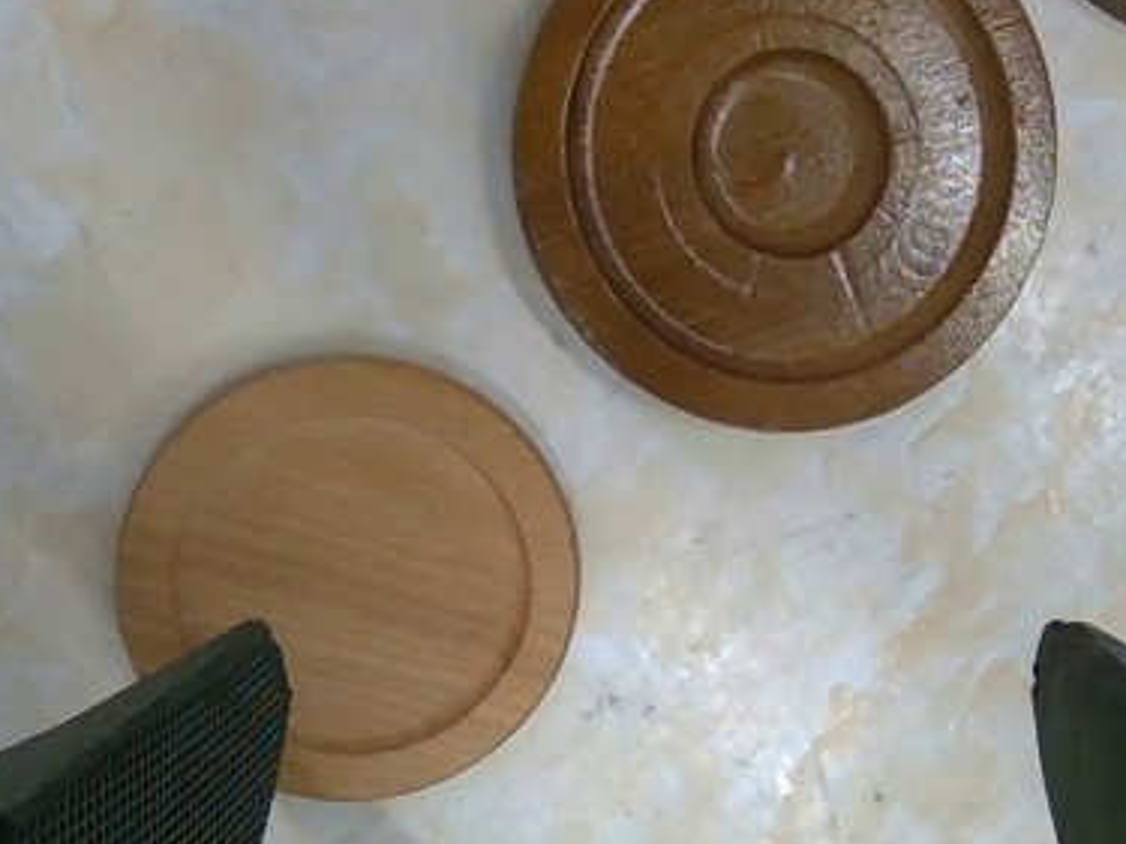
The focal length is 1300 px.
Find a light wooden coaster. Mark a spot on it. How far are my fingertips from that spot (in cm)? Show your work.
Where the fingertips would meet: at (658, 659), depth ~ 14.9 cm
Light wooden coaster: at (349, 518), depth ~ 25.7 cm
Ahead = object depth - fingertip depth = 25.7 - 14.9 = 10.8 cm
Right of the fingertips ~ -6.1 cm
Down from the fingertips ~ -1.4 cm
Distance = sqrt(ahead**2 + right**2 + down**2) = sqrt(10.8**2 + (-6.1)**2 + (-1.4)**2) = 12.5 cm
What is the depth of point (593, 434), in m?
0.267
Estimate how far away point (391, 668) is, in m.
0.263
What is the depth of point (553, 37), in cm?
24.5
